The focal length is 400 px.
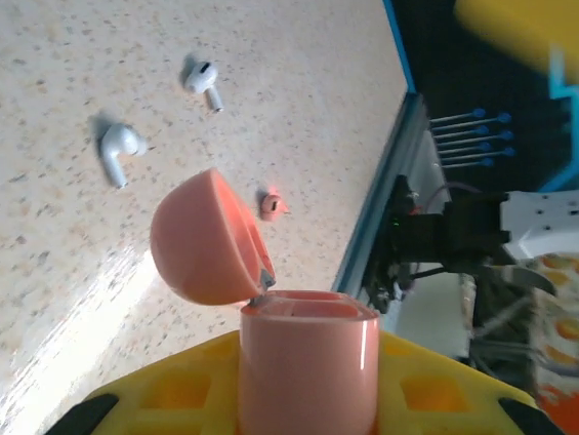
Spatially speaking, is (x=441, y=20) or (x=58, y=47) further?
(x=441, y=20)

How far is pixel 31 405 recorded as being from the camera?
17.4cm

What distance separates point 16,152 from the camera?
172mm

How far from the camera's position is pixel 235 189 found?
286mm

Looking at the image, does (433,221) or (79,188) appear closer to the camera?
(79,188)

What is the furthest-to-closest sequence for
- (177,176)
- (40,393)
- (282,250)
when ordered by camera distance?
(282,250) > (177,176) > (40,393)

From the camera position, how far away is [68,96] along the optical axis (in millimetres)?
191

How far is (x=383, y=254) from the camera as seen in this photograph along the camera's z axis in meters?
0.49

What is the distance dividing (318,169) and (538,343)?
4.14m

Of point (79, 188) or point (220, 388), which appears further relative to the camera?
point (79, 188)

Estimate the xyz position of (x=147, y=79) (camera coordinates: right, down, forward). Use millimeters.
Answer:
(-81, -79, 228)

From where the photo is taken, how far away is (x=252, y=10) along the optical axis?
31.0 centimetres

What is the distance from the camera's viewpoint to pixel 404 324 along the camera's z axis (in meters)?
0.57

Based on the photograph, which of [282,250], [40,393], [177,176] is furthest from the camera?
[282,250]

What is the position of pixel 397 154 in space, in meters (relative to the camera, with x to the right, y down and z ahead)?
(0.156, -0.092, 0.573)

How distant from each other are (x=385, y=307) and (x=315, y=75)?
284mm

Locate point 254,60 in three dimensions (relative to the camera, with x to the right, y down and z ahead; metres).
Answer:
(-0.027, -0.123, 0.310)

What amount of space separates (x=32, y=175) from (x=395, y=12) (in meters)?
0.60

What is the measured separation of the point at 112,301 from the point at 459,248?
14.37 inches

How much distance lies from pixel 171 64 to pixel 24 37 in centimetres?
8.2

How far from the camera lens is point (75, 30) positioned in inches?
7.65

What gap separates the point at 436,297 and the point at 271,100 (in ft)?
1.78

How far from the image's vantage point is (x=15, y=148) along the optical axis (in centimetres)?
17.2
